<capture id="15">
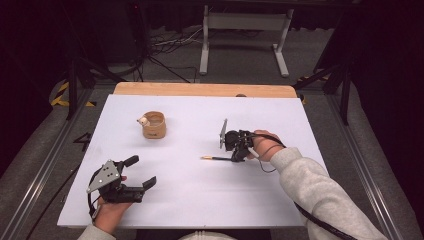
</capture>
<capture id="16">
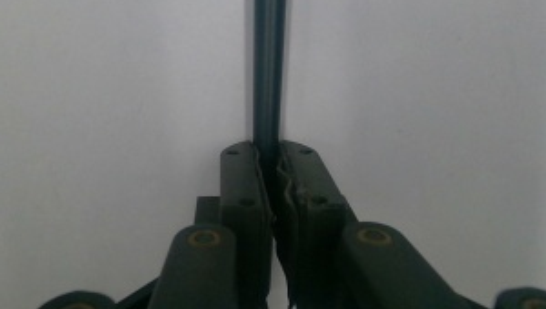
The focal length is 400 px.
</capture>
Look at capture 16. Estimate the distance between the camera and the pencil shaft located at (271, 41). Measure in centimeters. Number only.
9.9
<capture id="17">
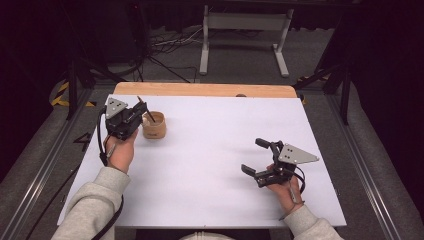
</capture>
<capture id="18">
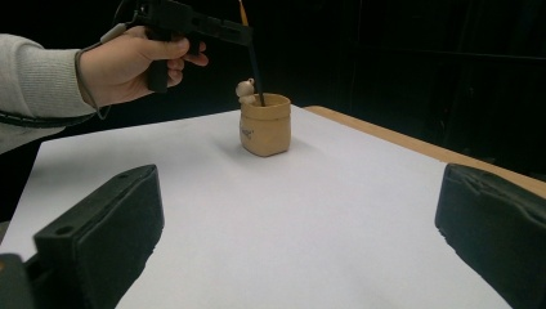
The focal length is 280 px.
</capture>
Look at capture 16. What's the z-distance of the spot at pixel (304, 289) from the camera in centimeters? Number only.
7.7
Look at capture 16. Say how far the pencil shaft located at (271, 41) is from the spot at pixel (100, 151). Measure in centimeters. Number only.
5.5
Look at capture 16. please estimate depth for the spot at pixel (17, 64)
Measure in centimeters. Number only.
9.7
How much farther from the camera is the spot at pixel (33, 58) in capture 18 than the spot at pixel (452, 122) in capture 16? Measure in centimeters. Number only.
19.1
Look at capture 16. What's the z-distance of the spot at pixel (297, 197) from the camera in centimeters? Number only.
7.5
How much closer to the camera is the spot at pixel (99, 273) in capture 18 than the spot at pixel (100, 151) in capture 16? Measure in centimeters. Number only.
4.5
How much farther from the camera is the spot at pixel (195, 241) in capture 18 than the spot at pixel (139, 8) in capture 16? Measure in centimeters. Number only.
15.5
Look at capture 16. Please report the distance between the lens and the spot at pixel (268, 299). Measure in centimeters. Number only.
11.3
